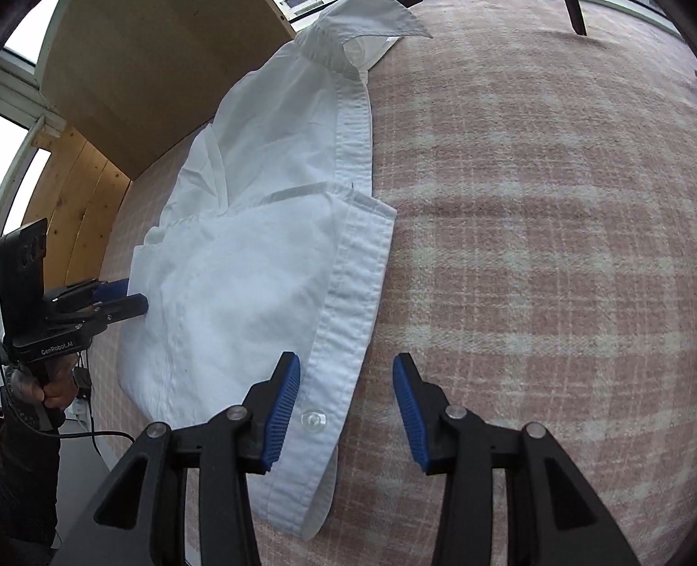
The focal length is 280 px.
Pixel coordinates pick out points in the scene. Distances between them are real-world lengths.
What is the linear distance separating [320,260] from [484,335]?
0.085 metres

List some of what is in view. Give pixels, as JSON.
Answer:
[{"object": "clear button", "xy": [312, 421]}, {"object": "shirt", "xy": [263, 237]}]

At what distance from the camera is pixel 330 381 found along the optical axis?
0.120m

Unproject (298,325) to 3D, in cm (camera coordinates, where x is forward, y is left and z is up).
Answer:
(13.0, 2.4, -2.0)

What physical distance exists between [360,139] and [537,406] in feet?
0.625

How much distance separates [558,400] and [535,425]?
4.7 cm

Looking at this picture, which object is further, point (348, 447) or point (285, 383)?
point (348, 447)

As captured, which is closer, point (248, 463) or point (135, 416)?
point (248, 463)

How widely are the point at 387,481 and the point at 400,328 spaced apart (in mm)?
80

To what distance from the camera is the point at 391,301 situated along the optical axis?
0.462 feet

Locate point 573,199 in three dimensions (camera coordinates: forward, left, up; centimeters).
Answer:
(10.7, -11.8, 4.5)

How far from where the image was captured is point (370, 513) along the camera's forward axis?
0.111 metres

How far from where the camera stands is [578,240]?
10.2cm

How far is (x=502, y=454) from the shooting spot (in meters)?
0.059

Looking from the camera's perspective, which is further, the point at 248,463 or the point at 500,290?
the point at 500,290

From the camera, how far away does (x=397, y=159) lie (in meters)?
0.165

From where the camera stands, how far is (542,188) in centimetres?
11.7

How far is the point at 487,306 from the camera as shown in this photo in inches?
4.64
